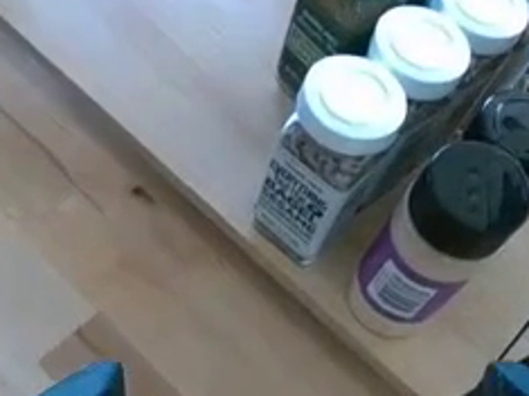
- How much is the width of the small jar near (343, 127) (cm)? Reply in plain English.
- The span of the small jar near (343, 127) from edge to edge is 4.2 cm.
- distance from camera to the small jar near (343, 127) (cm)? Reply in plain English.
- The small jar near (343, 127) appears at a camera distance of 29.6 cm.
